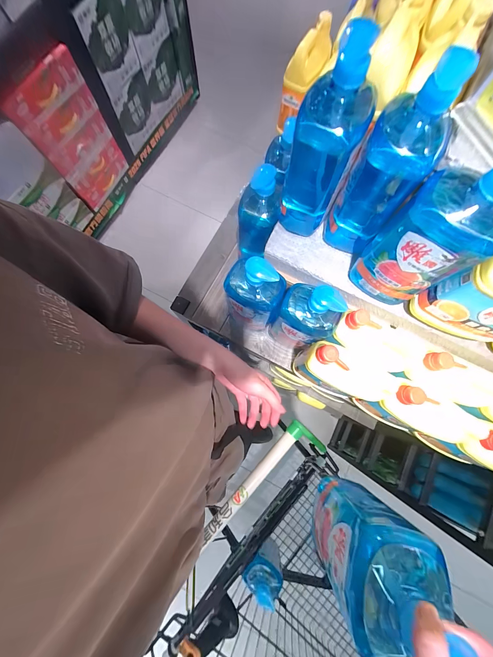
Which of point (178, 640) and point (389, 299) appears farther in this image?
point (178, 640)

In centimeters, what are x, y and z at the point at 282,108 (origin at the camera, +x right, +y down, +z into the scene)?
(9.3, -57.0, 68.0)

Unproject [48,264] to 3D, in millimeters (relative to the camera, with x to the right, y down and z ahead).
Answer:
(-197, -64, 261)

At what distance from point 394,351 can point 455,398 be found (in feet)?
0.415

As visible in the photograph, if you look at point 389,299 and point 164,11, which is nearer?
point 389,299

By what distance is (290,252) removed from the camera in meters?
0.493

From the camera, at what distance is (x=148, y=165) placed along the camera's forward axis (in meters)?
1.633

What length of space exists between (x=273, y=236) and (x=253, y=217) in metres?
0.063

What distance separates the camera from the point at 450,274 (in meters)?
0.352

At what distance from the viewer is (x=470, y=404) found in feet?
1.516

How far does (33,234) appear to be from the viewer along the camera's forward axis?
0.781 feet

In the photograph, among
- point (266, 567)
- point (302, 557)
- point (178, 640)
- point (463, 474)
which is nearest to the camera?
point (178, 640)

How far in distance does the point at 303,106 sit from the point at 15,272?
356 millimetres

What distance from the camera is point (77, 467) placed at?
0.644ft

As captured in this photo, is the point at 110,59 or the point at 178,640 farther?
the point at 110,59

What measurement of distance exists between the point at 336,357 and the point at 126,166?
5.408 ft

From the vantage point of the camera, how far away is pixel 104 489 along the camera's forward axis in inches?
8.23

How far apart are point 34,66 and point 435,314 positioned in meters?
1.467

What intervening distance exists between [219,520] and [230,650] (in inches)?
14.97

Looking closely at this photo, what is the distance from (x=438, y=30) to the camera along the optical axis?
0.369 m

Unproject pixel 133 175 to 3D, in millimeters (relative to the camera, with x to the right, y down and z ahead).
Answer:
(-676, -917, 1571)

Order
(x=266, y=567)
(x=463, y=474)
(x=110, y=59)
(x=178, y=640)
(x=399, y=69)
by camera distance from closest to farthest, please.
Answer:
(x=399, y=69), (x=178, y=640), (x=463, y=474), (x=266, y=567), (x=110, y=59)

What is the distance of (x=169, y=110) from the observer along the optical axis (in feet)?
5.137
